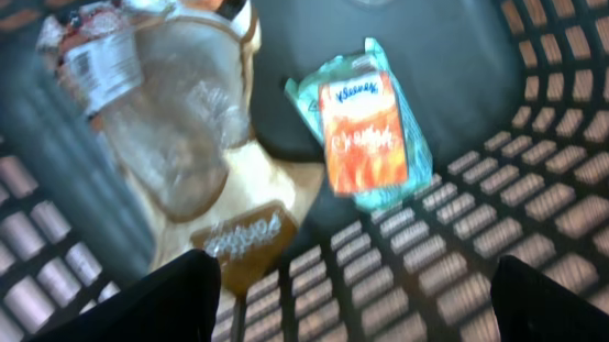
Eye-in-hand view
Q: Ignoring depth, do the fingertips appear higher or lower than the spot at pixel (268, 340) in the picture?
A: higher
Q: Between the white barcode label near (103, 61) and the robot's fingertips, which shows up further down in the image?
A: the robot's fingertips
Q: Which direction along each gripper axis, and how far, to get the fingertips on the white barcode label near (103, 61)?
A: 15.2 cm to the left, 2.3 cm up, 14.5 cm forward
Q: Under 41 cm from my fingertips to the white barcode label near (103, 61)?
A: yes
